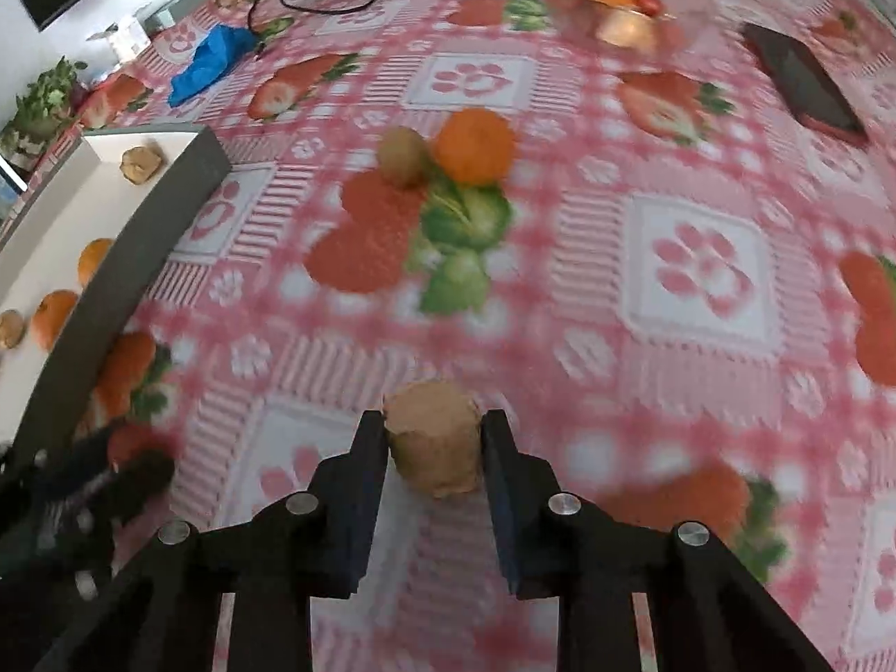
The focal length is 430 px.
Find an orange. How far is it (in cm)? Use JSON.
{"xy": [475, 145], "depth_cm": 16.5}
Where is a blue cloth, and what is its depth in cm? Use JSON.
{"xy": [211, 61], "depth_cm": 30.9}
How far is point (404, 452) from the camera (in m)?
0.104
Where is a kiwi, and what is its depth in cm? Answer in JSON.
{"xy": [403, 156], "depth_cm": 17.9}
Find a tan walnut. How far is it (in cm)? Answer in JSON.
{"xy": [433, 439], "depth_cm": 10.1}
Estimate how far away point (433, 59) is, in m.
0.254
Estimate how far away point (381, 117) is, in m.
0.227
